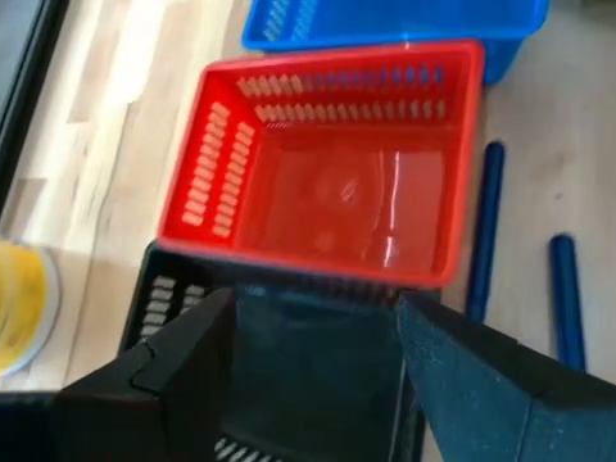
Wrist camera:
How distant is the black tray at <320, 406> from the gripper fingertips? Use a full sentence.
The distance separating the black tray at <320, 406> from the fingertips is 13.1cm.
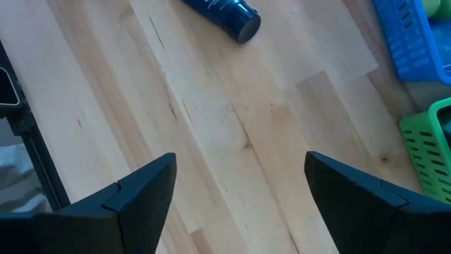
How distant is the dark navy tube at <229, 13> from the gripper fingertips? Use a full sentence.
The distance separating the dark navy tube at <229, 13> from the fingertips is 14.2cm.
